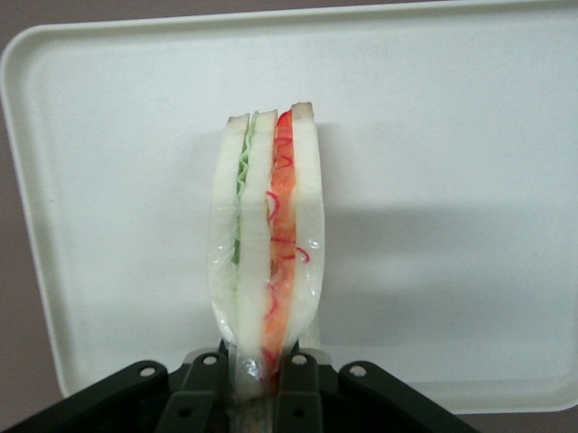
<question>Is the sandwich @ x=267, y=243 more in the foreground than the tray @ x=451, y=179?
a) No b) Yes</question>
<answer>b</answer>
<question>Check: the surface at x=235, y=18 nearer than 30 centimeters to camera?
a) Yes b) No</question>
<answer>a</answer>
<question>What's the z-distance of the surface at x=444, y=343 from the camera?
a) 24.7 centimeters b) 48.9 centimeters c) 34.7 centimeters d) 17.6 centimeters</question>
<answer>a</answer>
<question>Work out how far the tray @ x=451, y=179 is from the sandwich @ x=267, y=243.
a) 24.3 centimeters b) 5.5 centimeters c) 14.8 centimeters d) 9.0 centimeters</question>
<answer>c</answer>
